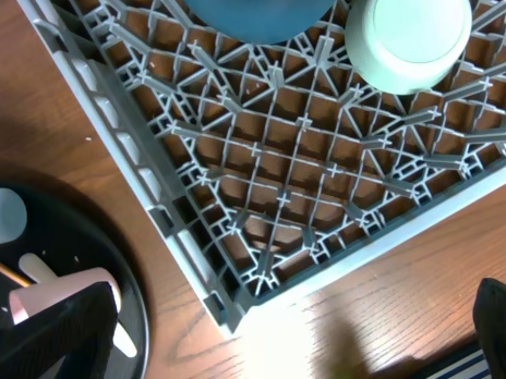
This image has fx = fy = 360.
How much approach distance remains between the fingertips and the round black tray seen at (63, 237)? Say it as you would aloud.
twenty-seven centimetres

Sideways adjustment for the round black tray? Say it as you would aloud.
left: twenty-seven centimetres

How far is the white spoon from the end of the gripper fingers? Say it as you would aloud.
forty-four centimetres

